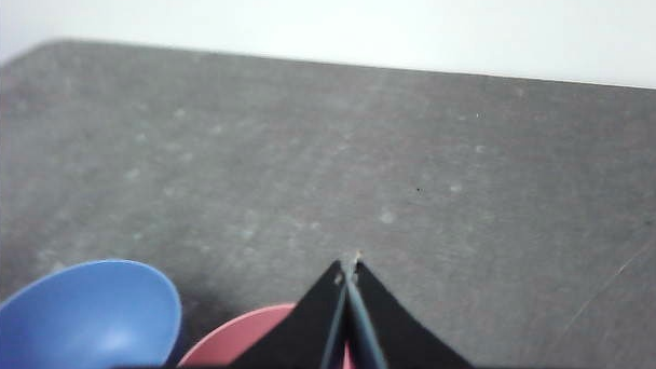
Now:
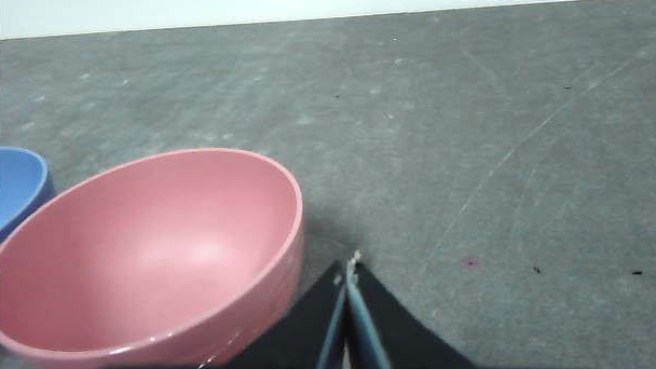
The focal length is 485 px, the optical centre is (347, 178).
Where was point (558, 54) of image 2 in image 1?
[642, 171]
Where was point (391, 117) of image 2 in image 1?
[470, 229]
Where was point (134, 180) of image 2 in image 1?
[253, 327]
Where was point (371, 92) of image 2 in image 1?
[452, 189]
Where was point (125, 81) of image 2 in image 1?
[218, 128]
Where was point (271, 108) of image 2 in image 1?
[355, 193]
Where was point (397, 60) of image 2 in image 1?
[479, 148]
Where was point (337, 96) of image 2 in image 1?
[418, 189]
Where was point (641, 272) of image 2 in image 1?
out of view
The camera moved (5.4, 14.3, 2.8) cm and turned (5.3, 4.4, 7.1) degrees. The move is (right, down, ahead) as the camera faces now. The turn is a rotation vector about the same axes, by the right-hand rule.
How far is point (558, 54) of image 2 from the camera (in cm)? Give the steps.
Same point in image 1: (642, 171)
Lens distortion: small
Without the rotation = (642, 171) rotated by (-5.3, -4.4, -7.1) degrees = (593, 182)
Shift in y = 182 - 54 = 128 px
Pixels from centre = 182 - 178 = 4 px
Depth = (focal length × move down - pixels from centre × move ahead) / shift = (485 × 14.3 - 4 × 2.8) / 128 = (6935.5 - 11.2) / 128 = 6924.3 / 128 = 54.1 cm
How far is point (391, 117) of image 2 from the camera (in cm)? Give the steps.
Same point in image 1: (470, 229)
Lens distortion: small
Without the rotation = (470, 229) rotated by (-5.3, -4.4, -7.1) degrees = (440, 260)
Shift in y = 260 - 117 = 143 px
Pixels from centre = 260 - 178 = 82 px
Depth = (focal length × move down - pixels from centre × move ahead) / shift = (485 × 14.3 - 82 × 2.8) / 143 = (6935.5 - 229.6) / 143 = 6705.9 / 143 = 46.9 cm
